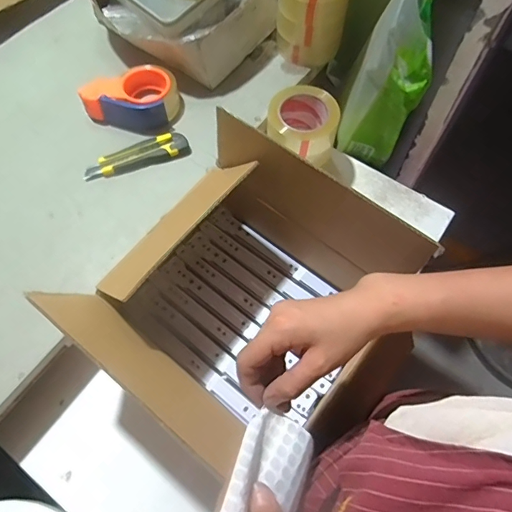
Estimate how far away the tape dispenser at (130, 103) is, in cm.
72.9
